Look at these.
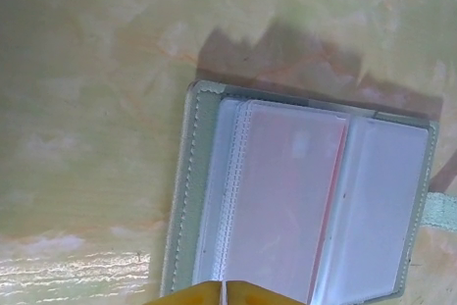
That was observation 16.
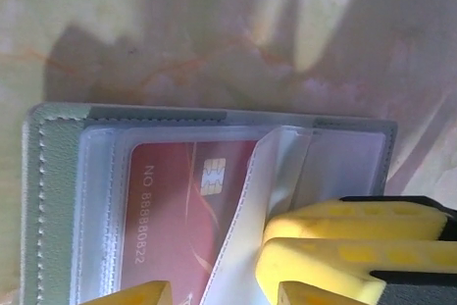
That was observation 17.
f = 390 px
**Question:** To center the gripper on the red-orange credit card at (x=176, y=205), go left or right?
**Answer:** Left.

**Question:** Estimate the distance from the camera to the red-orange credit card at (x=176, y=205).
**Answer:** 10.9 centimeters.

